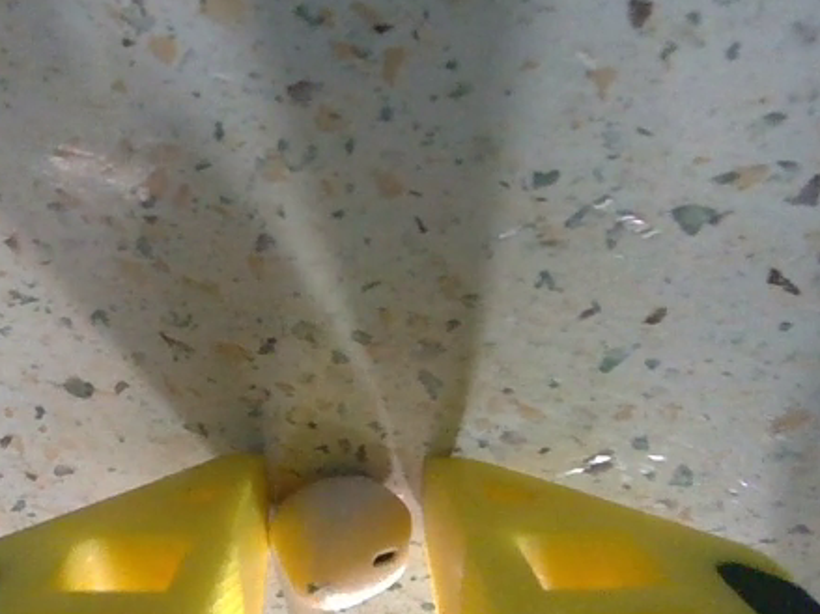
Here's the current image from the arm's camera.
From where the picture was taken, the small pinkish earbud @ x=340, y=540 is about 8.2 centimeters away.
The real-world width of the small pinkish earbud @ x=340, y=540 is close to 1.6 centimeters.
